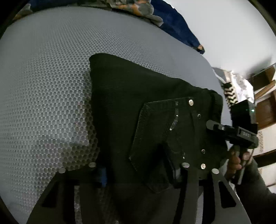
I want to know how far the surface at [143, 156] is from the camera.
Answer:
~10.6 cm
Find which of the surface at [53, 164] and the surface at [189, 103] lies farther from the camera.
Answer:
the surface at [189, 103]
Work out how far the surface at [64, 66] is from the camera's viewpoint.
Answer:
~11.8 cm
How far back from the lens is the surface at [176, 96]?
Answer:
~14.7 cm
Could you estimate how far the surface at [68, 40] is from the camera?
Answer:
~12.7 cm
